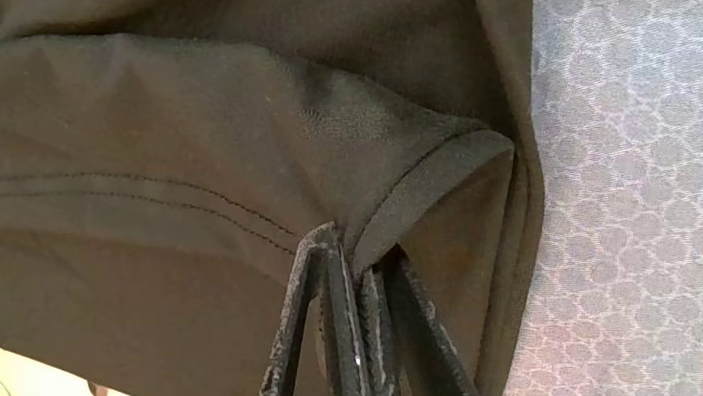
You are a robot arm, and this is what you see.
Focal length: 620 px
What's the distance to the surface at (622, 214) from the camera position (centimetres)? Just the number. 14.5
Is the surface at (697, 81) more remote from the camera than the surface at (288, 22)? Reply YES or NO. NO
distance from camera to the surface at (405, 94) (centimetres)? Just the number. 14.9
